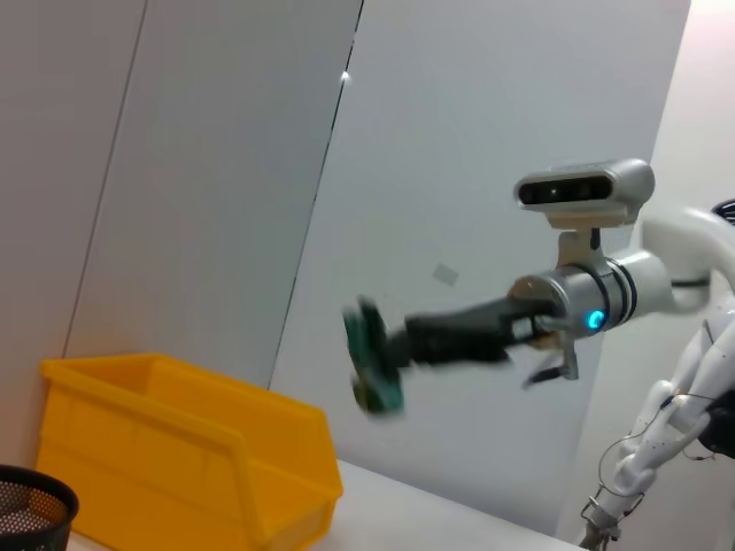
> How far back from the lens is pixel (525,41)? I need it in m. Tell me briefly.
Roughly 0.869 m from the viewpoint.
> What's the distance to pixel (472,82) from the camera position? I need it in m. Tell me briefly.
Pixel (472,82) sits about 0.888 m away.
> Pixel (201,481) or pixel (293,389), farther from camera? Tell me briefly.
Looks like pixel (293,389).
